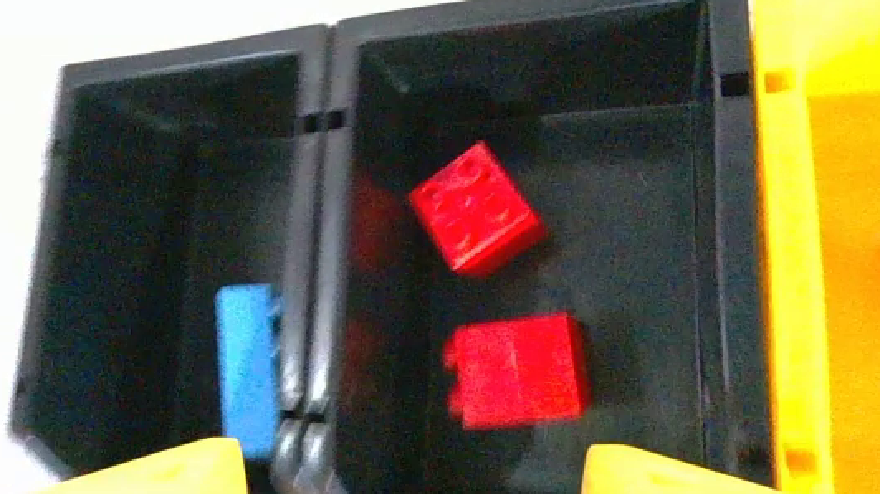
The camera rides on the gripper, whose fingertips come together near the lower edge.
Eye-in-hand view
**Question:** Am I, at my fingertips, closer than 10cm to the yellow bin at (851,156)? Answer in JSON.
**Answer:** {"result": false}

